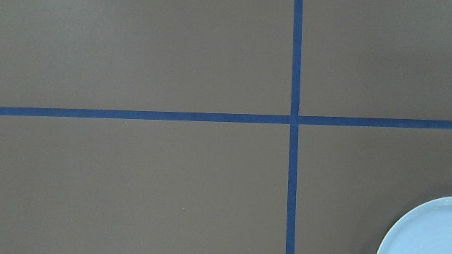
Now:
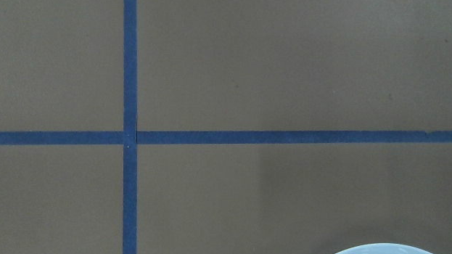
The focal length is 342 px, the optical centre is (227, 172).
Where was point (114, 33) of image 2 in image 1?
[286, 51]
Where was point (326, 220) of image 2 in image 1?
[420, 178]
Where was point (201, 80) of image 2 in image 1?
[341, 83]
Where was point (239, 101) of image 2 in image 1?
[366, 97]
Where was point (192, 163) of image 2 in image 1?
[333, 137]
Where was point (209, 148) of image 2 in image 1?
[344, 128]
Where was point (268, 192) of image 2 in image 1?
[382, 158]
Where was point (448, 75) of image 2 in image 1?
out of view
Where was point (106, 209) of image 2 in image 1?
[278, 163]
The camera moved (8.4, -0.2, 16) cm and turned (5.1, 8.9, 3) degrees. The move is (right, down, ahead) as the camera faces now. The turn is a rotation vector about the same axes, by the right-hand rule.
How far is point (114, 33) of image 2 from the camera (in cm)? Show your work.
In image 1: (286, 51)
Lens distortion: small
Corrected for the turn = (286, 51) rotated by (-5.1, -8.9, -3) degrees = (226, 84)
Shift in x = 226 − 114 = 112 px
Pixels from centre = 226 − 227 = -1 px
Depth = (focal length × move right − pixels from centre × move ahead) / shift = (342 × 8.4 − (-1) × 16) / 112 = (2872.8 − (-16)) / 112 = 2888.8 / 112 = 25.8 cm
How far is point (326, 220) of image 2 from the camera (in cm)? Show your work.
In image 1: (420, 178)
Lens distortion: small
Corrected for the turn = (420, 178) rotated by (-5.1, -8.9, -3) degrees = (357, 199)
Shift in x = 357 − 326 = 31 px
Pixels from centre = 357 − 227 = 130 px
Depth = (focal length × move right − pixels from centre × move ahead) / shift = (342 × 8.4 − 130 × 16) / 31 = (2872.8 − 2080) / 31 = 792.8 / 31 = 25.6 cm
